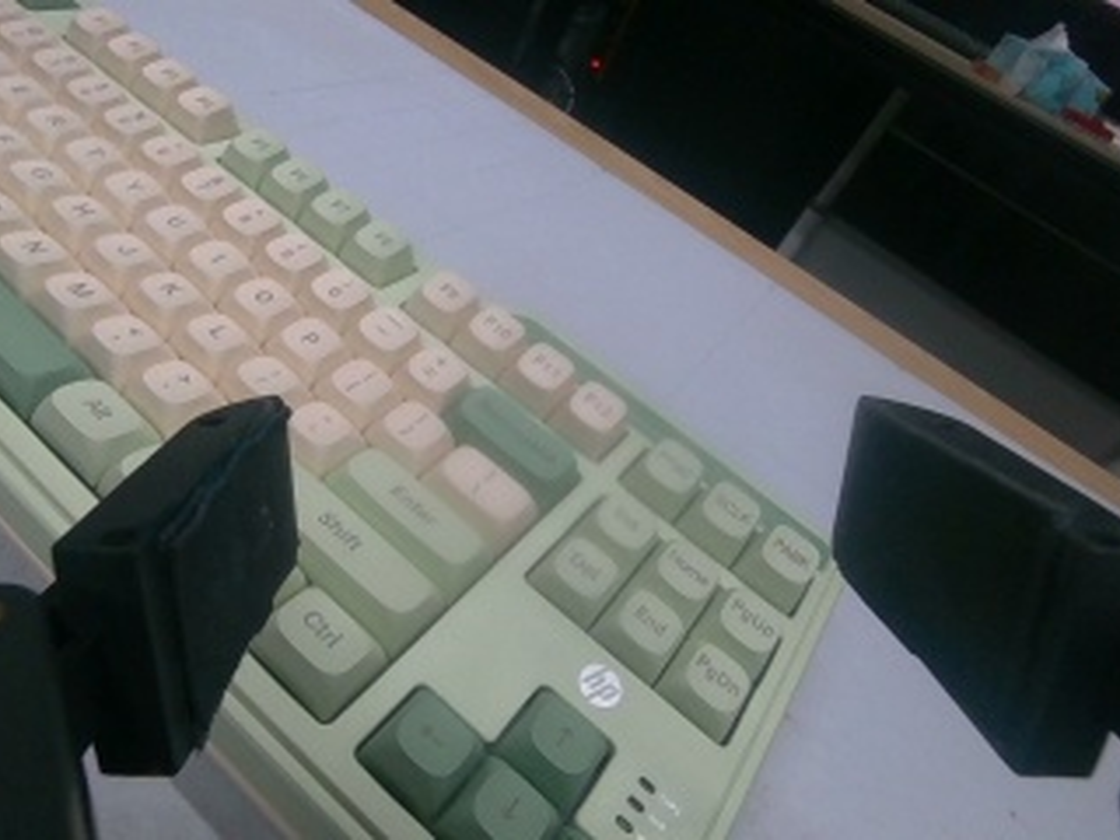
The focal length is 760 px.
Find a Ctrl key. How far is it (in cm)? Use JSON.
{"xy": [313, 645], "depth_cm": 14.3}
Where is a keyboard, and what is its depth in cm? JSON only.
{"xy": [89, 267], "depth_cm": 19.7}
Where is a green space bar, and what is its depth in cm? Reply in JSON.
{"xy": [26, 362], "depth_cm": 16.5}
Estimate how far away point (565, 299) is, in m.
0.326
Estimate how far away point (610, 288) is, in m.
0.347
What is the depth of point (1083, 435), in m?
1.430
